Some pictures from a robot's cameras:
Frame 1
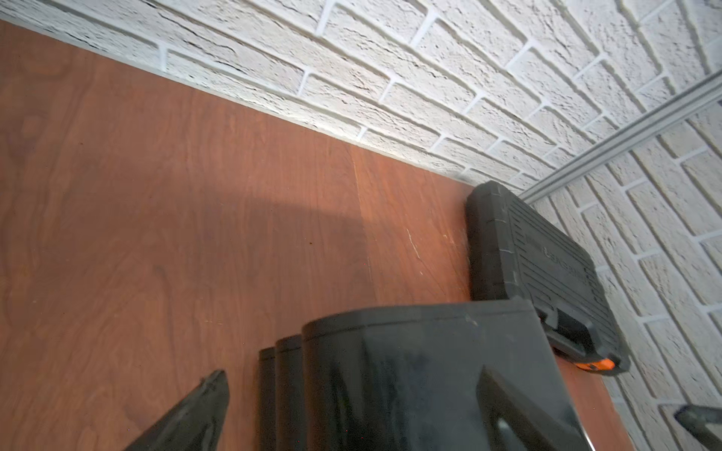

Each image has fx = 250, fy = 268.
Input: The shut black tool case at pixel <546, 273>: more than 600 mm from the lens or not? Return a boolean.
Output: false
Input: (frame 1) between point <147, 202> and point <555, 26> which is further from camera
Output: Point <555, 26>, by depth.
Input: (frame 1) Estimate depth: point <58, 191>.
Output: 233 mm, roughly.
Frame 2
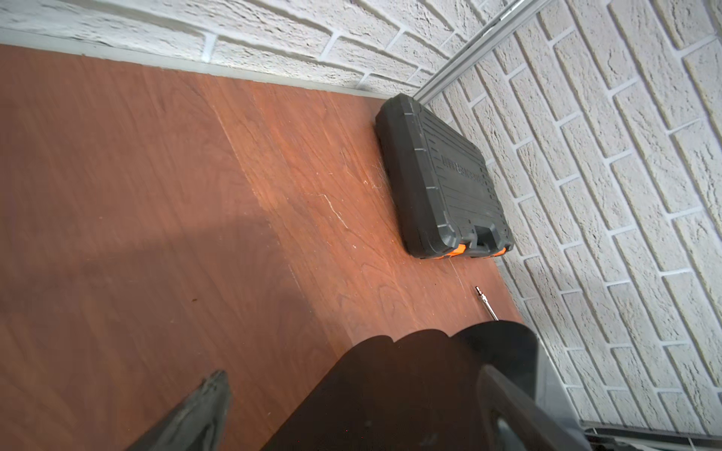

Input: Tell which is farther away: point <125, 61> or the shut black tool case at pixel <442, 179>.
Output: The shut black tool case at pixel <442, 179> is deeper.
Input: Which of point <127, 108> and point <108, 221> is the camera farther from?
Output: Point <127, 108> lies farther out.
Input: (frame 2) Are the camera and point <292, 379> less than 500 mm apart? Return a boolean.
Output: true
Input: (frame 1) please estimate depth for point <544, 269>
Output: About 470 mm.
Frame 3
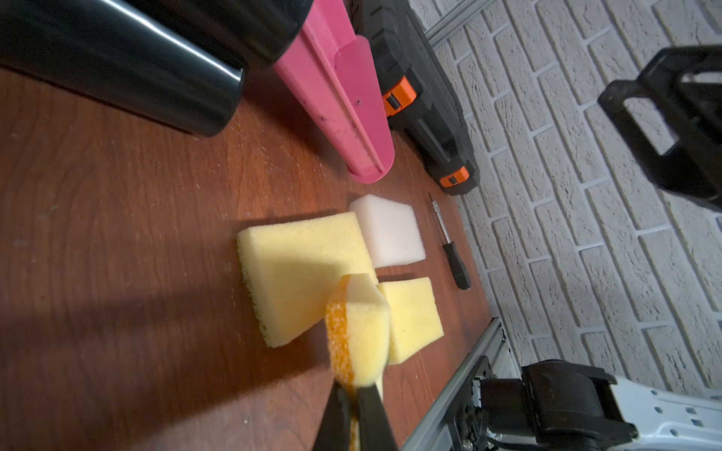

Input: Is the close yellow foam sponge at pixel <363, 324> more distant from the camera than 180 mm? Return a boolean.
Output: false
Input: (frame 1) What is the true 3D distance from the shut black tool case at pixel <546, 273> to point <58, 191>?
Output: Straight line: 679 mm.
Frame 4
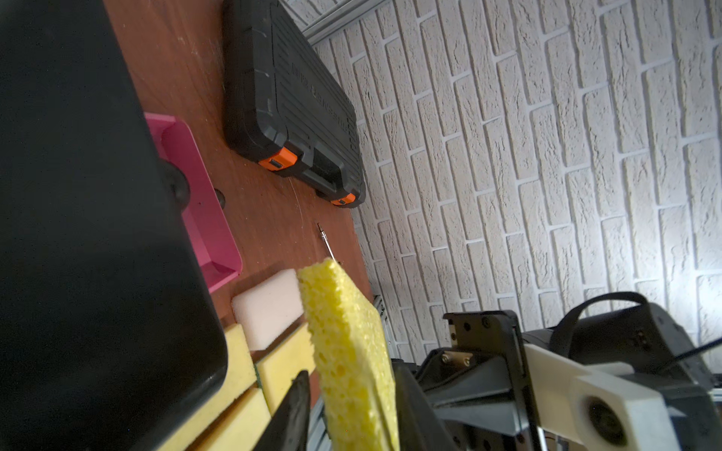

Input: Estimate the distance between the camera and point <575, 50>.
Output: About 521 mm from the camera.
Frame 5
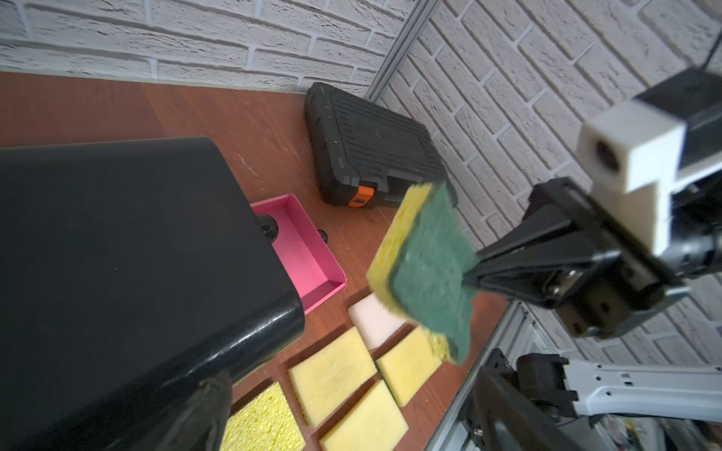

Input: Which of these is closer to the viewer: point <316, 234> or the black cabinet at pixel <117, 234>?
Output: The black cabinet at pixel <117, 234> is nearer.
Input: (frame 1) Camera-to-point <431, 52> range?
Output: Roughly 386 mm from the viewpoint.
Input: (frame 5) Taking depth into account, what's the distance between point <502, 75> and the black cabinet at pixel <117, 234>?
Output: I get 741 mm.
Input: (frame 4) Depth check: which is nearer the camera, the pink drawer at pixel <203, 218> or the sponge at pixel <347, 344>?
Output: The nearer one is the sponge.
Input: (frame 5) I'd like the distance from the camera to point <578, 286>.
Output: 177 mm.
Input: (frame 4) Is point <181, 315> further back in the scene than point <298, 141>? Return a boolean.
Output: false
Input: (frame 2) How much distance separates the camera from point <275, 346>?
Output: 231 mm.
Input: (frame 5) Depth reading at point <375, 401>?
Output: Its depth is about 357 mm.
